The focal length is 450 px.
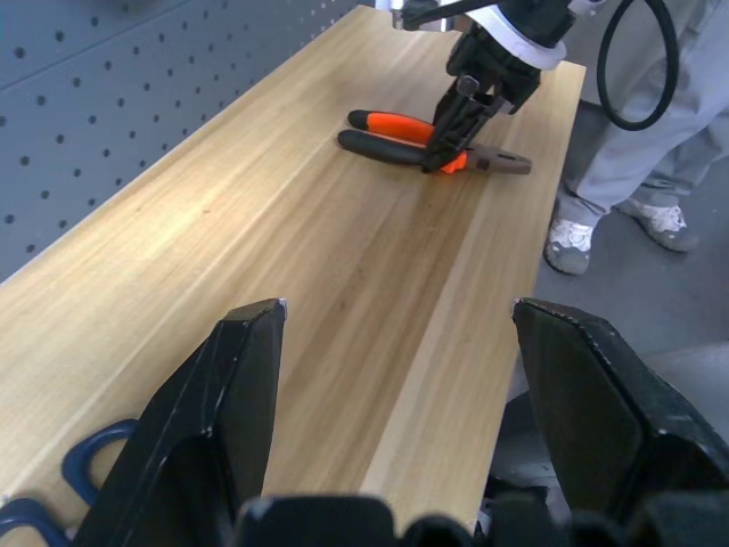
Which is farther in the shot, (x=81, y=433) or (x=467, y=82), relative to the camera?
(x=467, y=82)

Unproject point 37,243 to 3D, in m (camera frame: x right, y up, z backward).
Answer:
(-0.202, 0.020, -0.273)

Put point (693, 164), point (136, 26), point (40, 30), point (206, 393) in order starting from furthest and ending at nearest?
1. point (693, 164)
2. point (136, 26)
3. point (40, 30)
4. point (206, 393)

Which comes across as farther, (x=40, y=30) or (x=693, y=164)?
(x=693, y=164)

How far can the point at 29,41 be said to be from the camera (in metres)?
0.23

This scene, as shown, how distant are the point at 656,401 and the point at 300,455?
0.19 meters

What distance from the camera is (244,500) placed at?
7.0 centimetres

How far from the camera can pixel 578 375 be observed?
7.6cm

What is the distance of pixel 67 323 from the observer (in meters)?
0.25

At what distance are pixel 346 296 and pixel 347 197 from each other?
9.0cm

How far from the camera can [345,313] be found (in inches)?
10.71

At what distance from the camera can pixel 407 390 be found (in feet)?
0.81

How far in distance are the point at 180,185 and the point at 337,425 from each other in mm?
210

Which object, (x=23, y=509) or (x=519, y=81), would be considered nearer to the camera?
(x=23, y=509)

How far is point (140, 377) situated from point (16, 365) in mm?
66

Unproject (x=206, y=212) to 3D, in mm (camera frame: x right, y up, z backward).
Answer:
(-110, 43, -311)

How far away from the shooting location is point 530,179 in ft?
1.22

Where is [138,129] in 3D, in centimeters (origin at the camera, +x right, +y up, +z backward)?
(-16.0, 10.3, -31.4)

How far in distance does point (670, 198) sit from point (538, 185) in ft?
3.63

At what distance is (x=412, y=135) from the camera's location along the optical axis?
367 millimetres

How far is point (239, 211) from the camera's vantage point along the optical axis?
1.031ft

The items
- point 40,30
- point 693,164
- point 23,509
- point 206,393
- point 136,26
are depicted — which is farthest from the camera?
point 693,164

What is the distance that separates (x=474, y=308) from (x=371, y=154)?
156 millimetres
